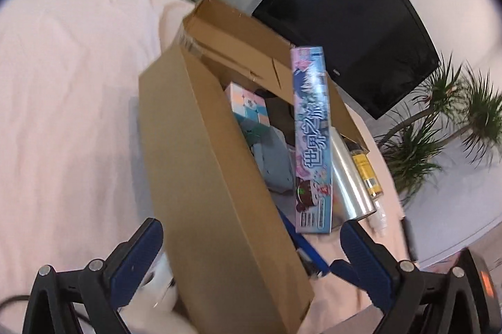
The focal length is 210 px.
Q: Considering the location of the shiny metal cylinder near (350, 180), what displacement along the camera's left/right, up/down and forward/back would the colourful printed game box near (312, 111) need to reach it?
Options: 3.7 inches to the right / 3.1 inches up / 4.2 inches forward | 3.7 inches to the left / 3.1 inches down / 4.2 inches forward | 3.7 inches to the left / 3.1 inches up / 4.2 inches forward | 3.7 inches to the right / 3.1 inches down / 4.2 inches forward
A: 3.7 inches to the right / 3.1 inches down / 4.2 inches forward
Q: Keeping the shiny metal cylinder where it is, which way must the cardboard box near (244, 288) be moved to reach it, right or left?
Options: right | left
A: right
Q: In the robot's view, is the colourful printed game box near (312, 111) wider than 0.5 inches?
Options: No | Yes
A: Yes
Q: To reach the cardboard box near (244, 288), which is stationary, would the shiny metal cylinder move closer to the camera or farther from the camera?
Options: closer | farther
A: closer
